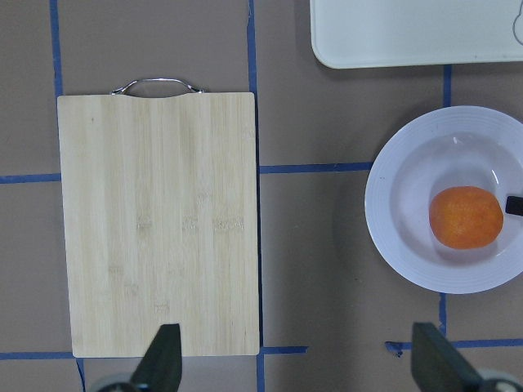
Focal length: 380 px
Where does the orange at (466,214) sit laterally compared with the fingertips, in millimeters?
Right: 206 mm.
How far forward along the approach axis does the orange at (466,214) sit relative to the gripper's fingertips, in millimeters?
257 mm.
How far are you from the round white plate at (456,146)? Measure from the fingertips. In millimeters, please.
388 mm.
